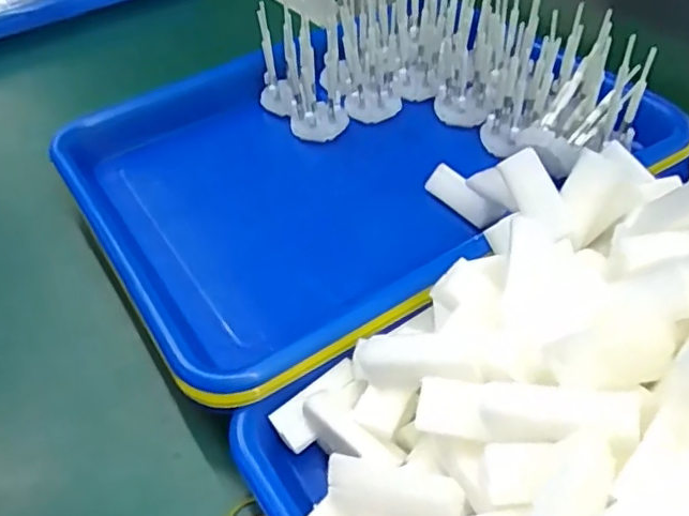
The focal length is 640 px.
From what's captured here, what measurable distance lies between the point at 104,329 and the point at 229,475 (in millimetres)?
123

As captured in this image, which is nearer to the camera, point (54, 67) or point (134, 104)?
point (134, 104)

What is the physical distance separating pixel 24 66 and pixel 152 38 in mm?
121

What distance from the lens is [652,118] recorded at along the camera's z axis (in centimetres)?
39.3

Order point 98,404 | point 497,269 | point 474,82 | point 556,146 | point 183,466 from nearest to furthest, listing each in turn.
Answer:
point 497,269
point 183,466
point 98,404
point 556,146
point 474,82

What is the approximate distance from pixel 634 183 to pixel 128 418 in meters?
0.268

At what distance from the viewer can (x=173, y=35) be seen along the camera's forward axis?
61.1cm

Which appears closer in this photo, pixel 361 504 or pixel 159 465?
pixel 361 504

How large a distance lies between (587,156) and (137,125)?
28.8 centimetres

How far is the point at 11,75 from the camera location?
0.563 m

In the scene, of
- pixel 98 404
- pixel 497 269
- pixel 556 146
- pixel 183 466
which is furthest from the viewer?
pixel 556 146

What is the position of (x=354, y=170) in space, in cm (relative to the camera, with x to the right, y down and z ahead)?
(0.6, -5.8, 42.4)

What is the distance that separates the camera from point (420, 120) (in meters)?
0.447

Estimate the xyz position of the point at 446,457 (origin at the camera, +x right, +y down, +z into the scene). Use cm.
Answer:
(3.6, 7.1, 22.9)

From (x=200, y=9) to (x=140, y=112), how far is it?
25.0cm

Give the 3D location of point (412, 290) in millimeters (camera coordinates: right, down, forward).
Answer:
(32, 16, 306)

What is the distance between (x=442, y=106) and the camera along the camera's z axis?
1.440ft

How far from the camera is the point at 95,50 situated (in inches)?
23.44

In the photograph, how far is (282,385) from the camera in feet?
0.916

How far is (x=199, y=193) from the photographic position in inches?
16.43

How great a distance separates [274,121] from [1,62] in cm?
30.4

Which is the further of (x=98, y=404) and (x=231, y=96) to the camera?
(x=231, y=96)

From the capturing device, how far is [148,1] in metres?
0.642
